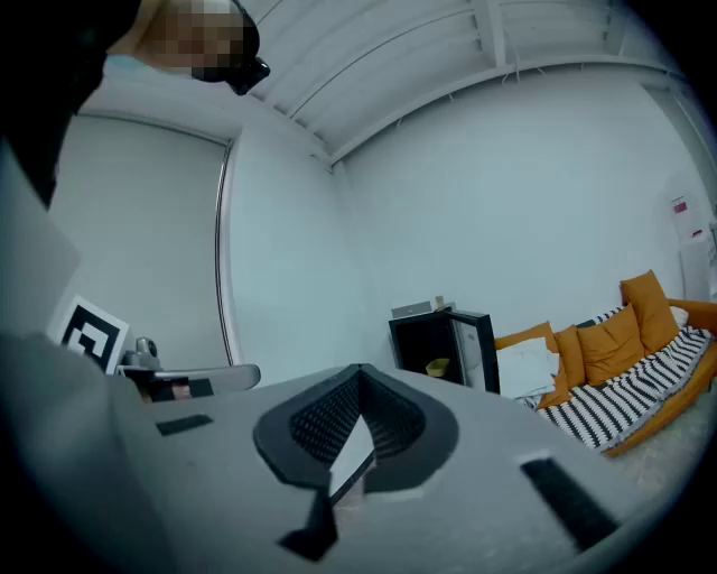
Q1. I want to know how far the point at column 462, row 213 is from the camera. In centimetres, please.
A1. 106.3

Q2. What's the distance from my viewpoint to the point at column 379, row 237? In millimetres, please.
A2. 1436

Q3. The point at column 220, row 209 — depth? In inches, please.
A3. 31.3

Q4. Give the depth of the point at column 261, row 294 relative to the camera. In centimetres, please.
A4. 74.7

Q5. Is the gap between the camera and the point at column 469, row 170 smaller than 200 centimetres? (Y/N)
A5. Y

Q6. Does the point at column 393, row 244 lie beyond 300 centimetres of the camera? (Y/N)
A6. N

